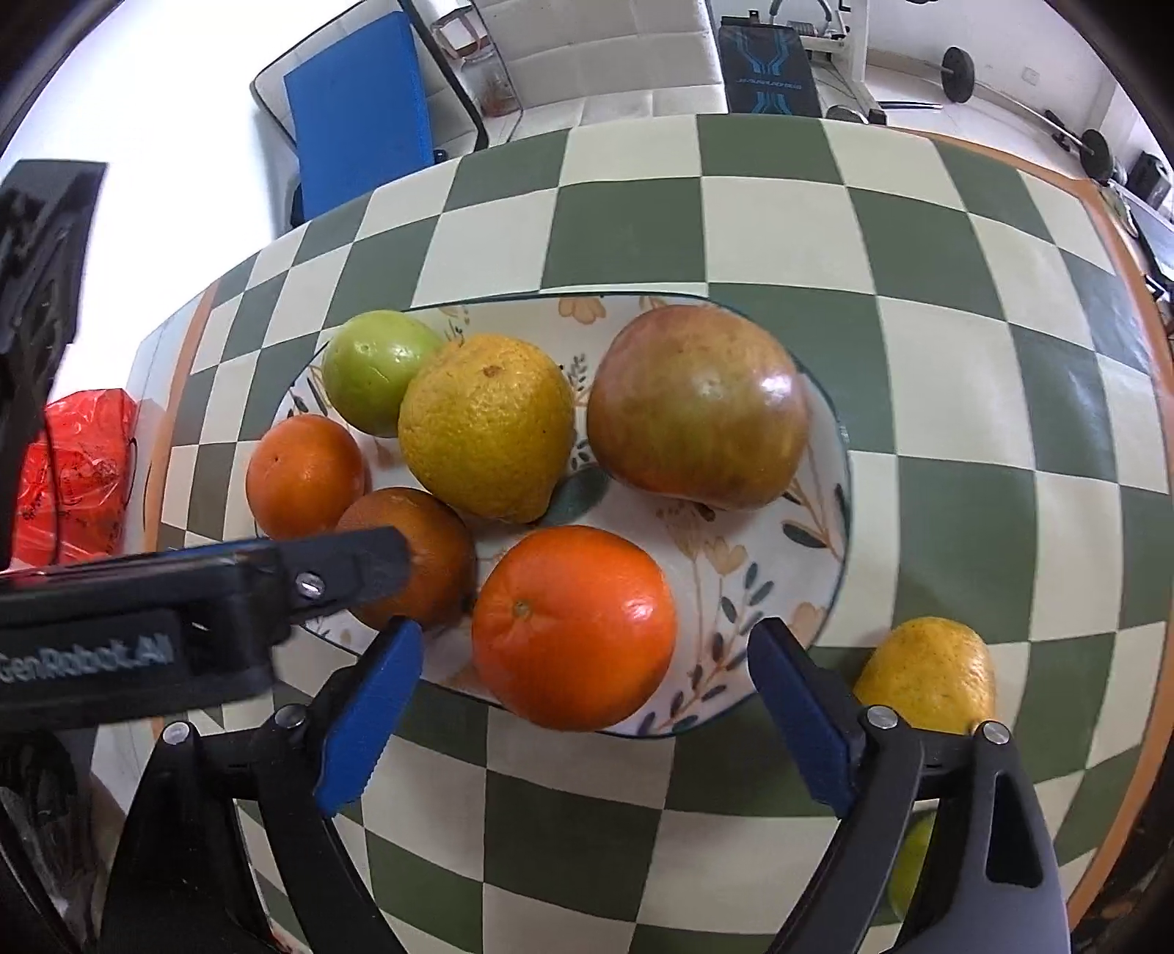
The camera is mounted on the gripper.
<question>Holding the camera still, in which sideways direction must the green apple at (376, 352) be moved to be centred in the image? Format: JSON</question>
<answer>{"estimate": "right"}</answer>
<question>At a 20 millimetres opening, is the bright orange at (577, 614) too wide for the gripper fingers? Format: JSON</question>
<answer>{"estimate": true}</answer>
<question>To get the green apple over to the bright orange at (577, 614), would it have to go right or left in the image? Format: JSON</question>
<answer>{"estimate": "right"}</answer>
<question>Which way across the photo must the green apple be dragged so that it reaches the plate at (735, 571)? Answer right or left. Format: JSON</question>
<answer>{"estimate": "right"}</answer>
<question>To get the plate at (735, 571) onto the green apple, is the required image direction down or up? Format: JSON</question>
<answer>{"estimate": "up"}</answer>
